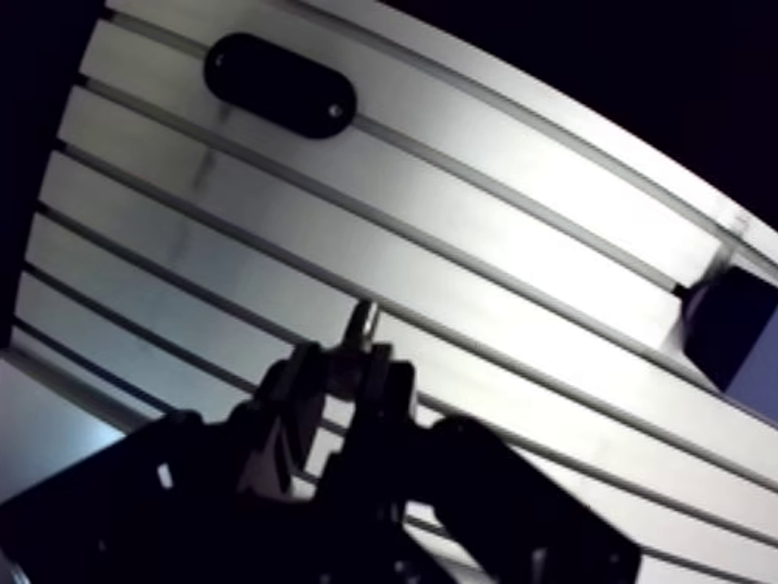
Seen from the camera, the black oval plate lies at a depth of 33.6 centimetres.
